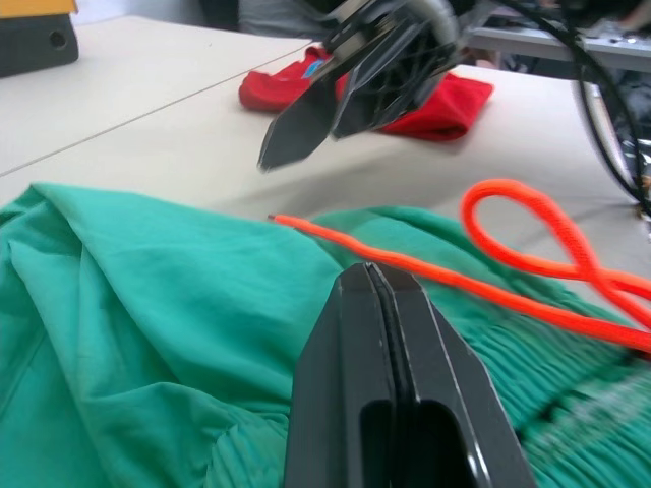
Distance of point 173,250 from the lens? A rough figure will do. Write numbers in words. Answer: One hundred twenty millimetres
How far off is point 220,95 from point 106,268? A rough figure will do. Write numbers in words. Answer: Three hundred forty-seven millimetres
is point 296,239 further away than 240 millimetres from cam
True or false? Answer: False
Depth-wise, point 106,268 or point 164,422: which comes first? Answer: Point 164,422
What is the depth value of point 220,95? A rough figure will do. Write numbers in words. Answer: Four hundred sixteen millimetres
